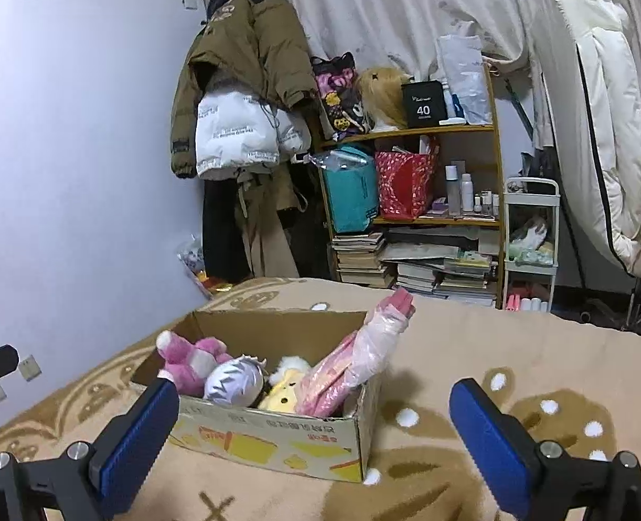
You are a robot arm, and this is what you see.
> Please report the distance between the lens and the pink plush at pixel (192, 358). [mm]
It's about 305 mm away.
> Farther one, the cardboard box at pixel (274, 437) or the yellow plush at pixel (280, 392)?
The yellow plush, I'd say.
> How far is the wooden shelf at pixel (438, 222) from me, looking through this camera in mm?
Approximately 1093 mm.
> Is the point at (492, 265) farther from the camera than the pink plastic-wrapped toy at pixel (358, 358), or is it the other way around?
The point at (492, 265).
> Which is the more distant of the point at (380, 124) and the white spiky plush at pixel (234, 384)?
Farther: the point at (380, 124)
